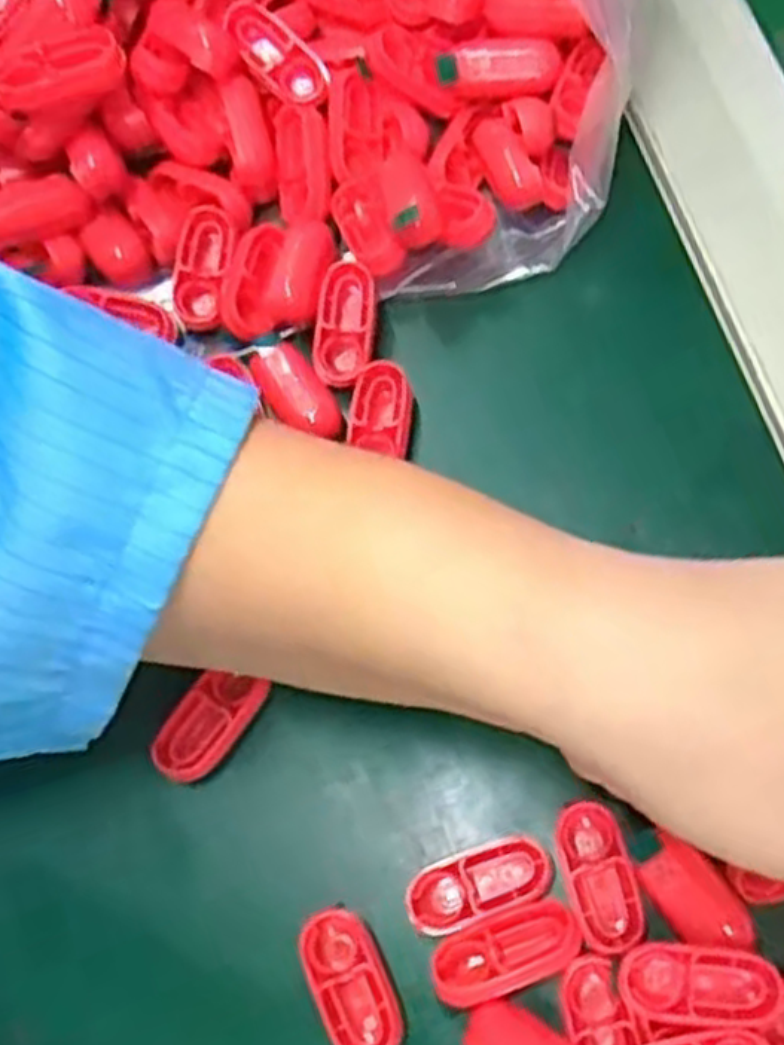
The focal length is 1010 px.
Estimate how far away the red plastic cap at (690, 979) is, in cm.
21.9
